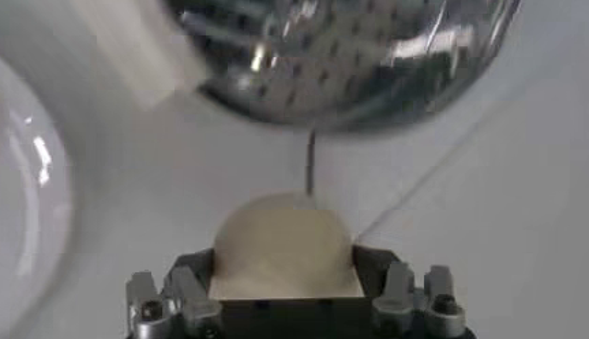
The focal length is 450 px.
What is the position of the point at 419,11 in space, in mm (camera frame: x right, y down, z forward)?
(99, -126, 361)

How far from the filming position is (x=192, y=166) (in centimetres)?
48.6

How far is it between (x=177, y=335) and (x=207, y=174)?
0.356 m

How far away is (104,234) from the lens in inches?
18.09

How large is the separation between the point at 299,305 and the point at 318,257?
70 millimetres

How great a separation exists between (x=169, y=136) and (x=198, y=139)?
31mm

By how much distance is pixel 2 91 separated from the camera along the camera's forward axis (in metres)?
0.380

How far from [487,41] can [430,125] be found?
27.0 centimetres

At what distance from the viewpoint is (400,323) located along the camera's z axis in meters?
0.150

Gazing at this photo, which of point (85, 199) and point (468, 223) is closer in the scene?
point (85, 199)

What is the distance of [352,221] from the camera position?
0.588m

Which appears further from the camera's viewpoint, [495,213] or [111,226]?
[495,213]

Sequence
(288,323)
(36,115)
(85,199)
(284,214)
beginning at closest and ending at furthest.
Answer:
(288,323)
(284,214)
(36,115)
(85,199)

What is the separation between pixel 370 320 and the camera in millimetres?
156

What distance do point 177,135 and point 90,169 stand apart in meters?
0.093

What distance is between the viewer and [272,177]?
0.529 metres

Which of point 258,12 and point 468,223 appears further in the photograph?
point 468,223

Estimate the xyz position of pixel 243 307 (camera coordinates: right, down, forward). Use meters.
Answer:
(-0.018, 0.049, 0.161)

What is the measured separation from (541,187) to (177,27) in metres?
0.665

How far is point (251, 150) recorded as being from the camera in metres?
0.511

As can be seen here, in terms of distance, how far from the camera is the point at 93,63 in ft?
1.384

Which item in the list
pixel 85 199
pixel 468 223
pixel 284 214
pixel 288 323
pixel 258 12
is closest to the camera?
pixel 288 323

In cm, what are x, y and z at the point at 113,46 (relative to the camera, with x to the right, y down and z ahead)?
(-10.3, -7.0, 25.0)
